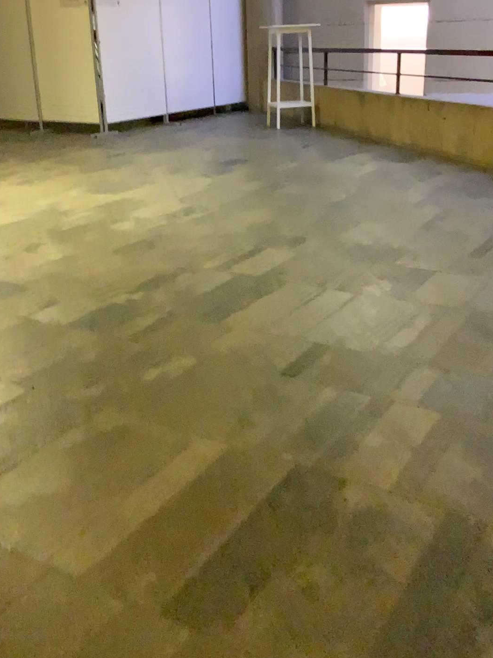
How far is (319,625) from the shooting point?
1.45m

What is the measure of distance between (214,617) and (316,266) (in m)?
2.27

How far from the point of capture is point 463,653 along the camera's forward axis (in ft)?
4.52

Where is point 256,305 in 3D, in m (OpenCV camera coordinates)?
(0.04, -0.10, 3.07)

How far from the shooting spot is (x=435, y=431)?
82.8 inches

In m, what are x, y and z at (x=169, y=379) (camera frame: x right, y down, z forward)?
(-0.25, 0.16, 2.46)

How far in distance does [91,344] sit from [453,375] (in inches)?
50.3

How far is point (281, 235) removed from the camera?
4.10 meters

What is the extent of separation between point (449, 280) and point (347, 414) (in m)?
1.35

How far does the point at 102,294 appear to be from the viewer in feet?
10.6

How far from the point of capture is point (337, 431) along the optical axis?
2.12 metres

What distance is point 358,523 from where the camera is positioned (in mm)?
1738

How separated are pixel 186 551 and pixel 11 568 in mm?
372

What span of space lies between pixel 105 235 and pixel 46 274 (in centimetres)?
69

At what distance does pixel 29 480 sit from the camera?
1932 millimetres

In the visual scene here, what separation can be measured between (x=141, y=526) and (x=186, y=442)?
380 mm

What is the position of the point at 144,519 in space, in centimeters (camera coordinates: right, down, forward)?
(-24, 45, 178)

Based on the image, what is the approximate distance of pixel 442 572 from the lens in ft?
5.17
